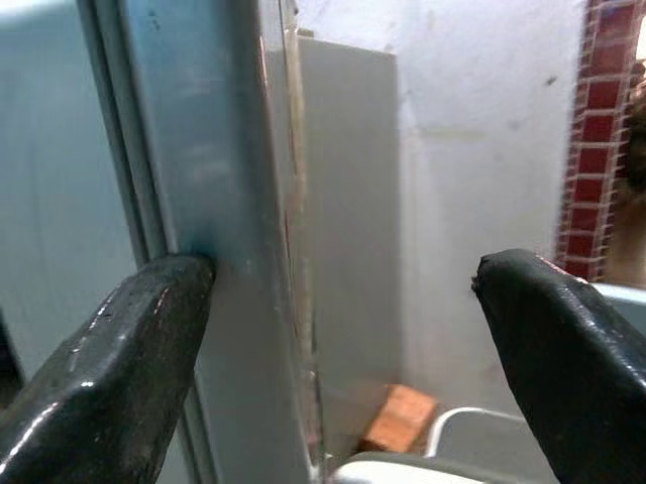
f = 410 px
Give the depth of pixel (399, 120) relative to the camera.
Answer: 83.4cm
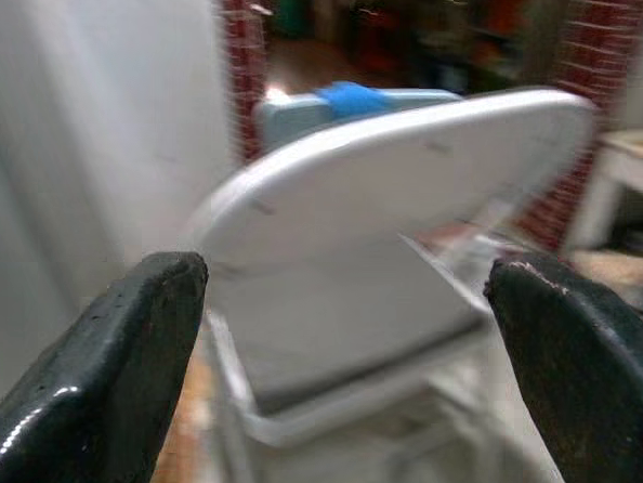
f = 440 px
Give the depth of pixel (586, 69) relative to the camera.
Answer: 118.9cm
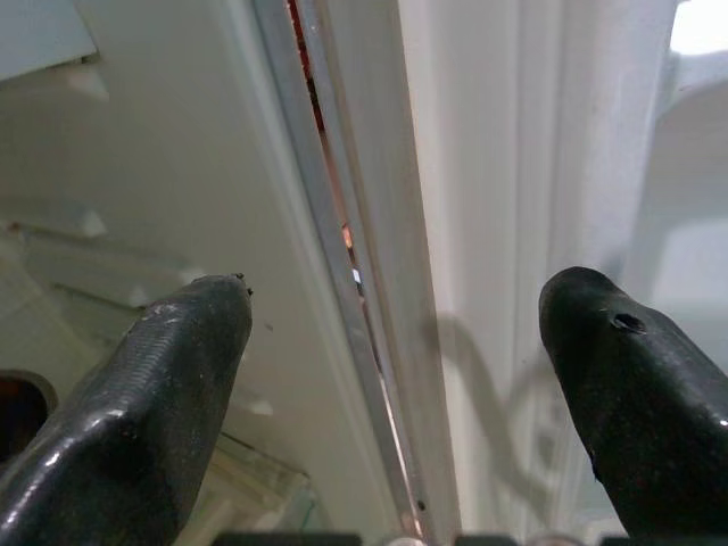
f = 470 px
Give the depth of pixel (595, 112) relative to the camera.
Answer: 13.1cm
